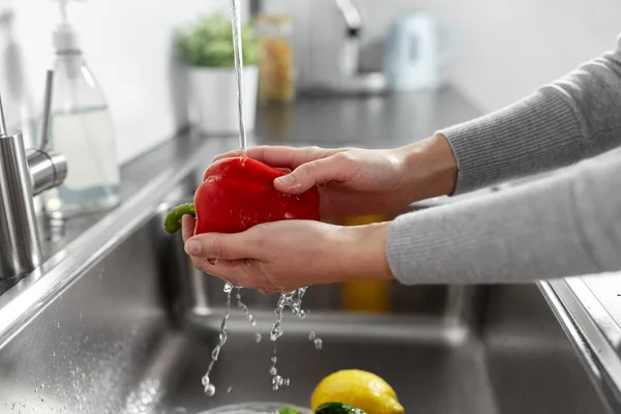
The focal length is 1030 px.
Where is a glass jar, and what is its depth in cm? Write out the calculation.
Position in the image: (275, 59)
Opposite edges: (274, 15), (277, 102)
Apparent size = √((277 - 274)² + (102 - 15)²) = 87 px
Physical size ≈ 18.3 cm
Distance from the camera = focal length × physical size / apparent size = 1030 × 18.3 / 87 = 216.7 cm
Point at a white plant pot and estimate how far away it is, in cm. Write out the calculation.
Position in the image: (223, 98)
Opposite edges: (191, 67), (254, 128)
Apparent size = √((254 - 191)² + (128 - 67)²) = 88 px
Physical size ≈ 14.9 cm
Distance from the camera = focal length × physical size / apparent size = 1030 × 14.9 / 88 = 174.4 cm
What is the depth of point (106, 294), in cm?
127.1
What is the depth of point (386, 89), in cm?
232.9
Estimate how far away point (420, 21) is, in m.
2.29
